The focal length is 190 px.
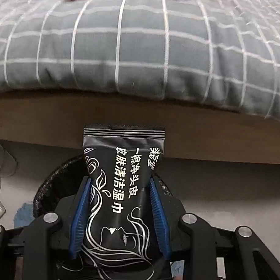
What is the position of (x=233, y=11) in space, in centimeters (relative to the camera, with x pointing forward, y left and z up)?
(20.8, -14.4, 18.7)

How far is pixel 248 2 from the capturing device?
0.266 m

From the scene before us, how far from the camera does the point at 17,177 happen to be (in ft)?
1.986

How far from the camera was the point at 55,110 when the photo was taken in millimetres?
271

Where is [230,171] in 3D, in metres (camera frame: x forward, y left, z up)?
(0.626, -0.329, -0.116)

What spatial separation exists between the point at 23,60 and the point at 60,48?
0.166ft

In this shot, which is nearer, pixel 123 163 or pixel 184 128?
pixel 123 163

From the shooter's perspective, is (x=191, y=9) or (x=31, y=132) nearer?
(x=191, y=9)

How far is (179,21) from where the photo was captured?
0.570ft

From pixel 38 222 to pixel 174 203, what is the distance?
0.211 ft

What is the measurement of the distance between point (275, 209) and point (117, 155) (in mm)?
741

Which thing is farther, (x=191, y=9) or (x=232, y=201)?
(x=232, y=201)

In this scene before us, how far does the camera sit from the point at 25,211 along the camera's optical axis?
509mm

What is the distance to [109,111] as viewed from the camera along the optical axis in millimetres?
266

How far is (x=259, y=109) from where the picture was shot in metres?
0.199

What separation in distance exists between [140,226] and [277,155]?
398mm

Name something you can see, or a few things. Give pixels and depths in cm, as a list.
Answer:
- black wipes packet (121, 197): 10.6 cm
- black-lined bin (56, 179): 36.1 cm

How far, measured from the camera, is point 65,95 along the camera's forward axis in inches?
9.62
